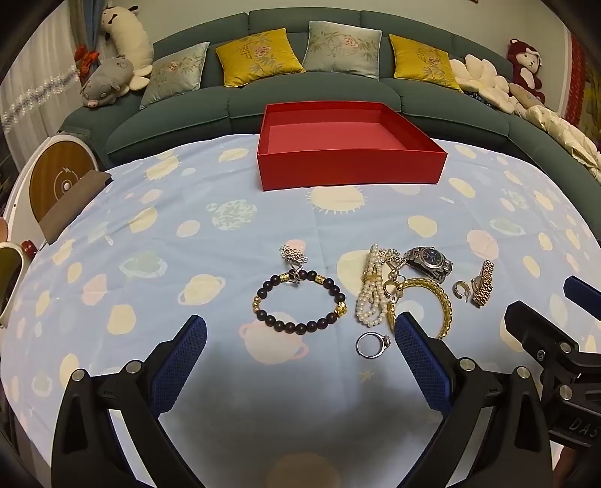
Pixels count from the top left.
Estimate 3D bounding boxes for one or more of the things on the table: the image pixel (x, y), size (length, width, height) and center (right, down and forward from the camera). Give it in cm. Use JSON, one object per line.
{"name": "silver wristwatch", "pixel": [430, 261], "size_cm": [4.5, 2.1, 1.5], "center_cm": [11.4, 1.6, 18.5]}

